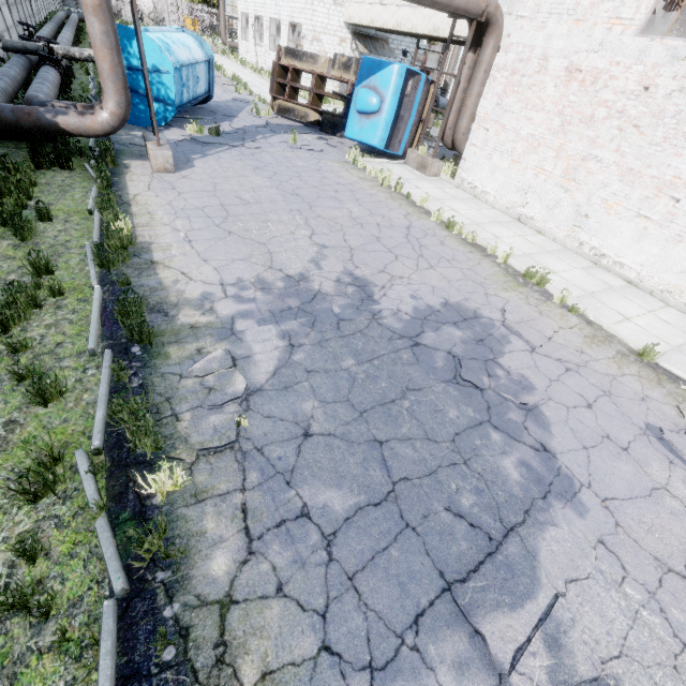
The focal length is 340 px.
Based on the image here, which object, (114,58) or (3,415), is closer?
(3,415)

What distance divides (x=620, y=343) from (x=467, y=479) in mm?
5227

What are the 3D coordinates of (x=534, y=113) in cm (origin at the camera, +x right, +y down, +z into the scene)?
(597, -717, 1070)

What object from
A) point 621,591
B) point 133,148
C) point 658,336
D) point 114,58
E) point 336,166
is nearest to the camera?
point 621,591

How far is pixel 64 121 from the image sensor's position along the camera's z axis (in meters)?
8.27

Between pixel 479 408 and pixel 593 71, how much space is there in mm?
10384

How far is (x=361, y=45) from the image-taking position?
25125 millimetres

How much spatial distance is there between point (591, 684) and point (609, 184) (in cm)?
1100

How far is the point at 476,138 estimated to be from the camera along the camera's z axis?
41.5ft

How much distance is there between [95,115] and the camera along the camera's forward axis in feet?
27.9

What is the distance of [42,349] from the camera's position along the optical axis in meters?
4.50

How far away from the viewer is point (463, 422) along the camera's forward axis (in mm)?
4734

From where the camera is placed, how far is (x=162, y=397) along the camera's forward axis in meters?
4.23

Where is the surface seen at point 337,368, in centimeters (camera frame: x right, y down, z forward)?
(-9, 38, 512)

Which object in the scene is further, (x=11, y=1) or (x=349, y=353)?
(x=11, y=1)

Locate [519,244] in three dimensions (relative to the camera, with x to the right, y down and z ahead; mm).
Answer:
(5165, -2873, 10047)

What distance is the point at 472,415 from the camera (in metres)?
4.86

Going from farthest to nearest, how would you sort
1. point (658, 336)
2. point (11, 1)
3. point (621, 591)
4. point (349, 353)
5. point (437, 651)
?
point (11, 1)
point (658, 336)
point (349, 353)
point (621, 591)
point (437, 651)

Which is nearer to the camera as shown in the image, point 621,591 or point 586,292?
point 621,591

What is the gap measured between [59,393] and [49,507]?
1364 mm

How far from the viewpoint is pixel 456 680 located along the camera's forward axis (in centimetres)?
275

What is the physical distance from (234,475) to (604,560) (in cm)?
405

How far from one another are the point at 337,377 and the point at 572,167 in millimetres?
10226
